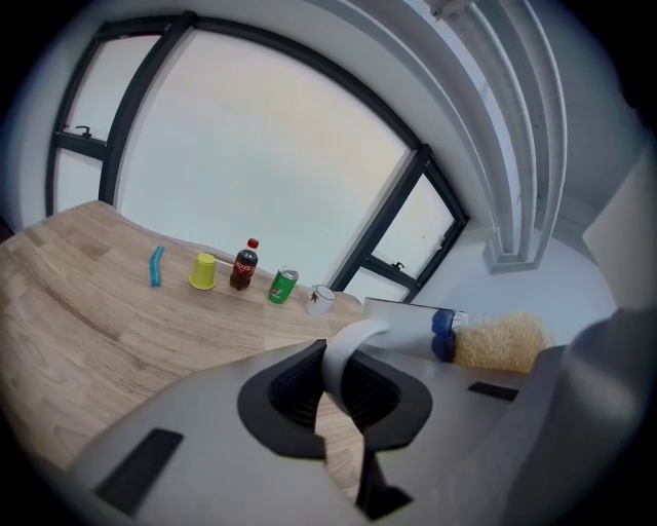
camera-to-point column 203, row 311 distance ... 11.9 inches.
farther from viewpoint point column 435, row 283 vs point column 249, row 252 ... Point column 435, row 283.
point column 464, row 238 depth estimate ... 46.9 inches.
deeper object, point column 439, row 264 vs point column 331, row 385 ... Point column 439, row 264.
